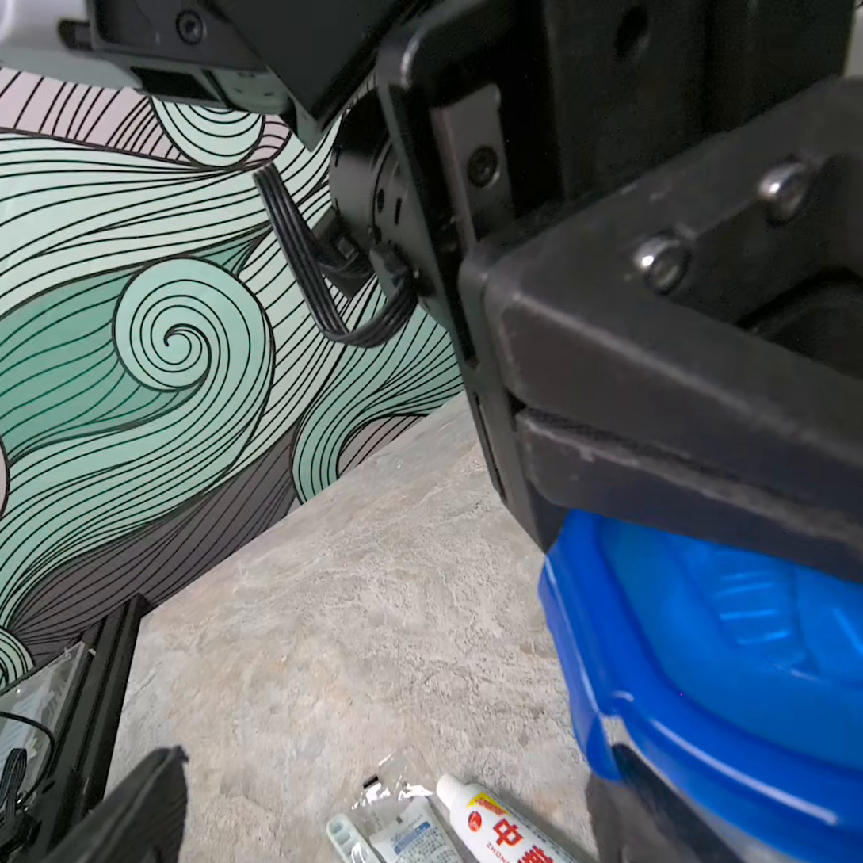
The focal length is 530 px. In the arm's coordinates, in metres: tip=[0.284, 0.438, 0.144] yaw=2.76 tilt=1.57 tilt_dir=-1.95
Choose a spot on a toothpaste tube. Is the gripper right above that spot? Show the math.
Toothpaste tube: at (524, 855)
Where the gripper would land: below the picture
Error right in the picture ≈ -0.006 m
Error up in the picture ≈ 0.052 m
Picture right, in the arm's axes = (cos(yaw), sin(yaw)) = (cos(2.76), sin(2.76)) = (-0.928, 0.372)
Picture up, in the arm's axes = (-sin(yaw), cos(yaw)) = (-0.372, -0.928)
Move = error right × picture right + error up × picture up = -0.006 × (-0.928, 0.372) + 0.052 × (-0.372, -0.928) = (-0.014, -0.050) m
New position = tip + move = (0.284, 0.438) + (-0.014, -0.050) = (0.270, 0.388) m
Distance to move = √((-0.014)² + (-0.050)²) = 0.052 m
Lined up (within 0.02 m)? 0.052 ≥ 0.02, so no
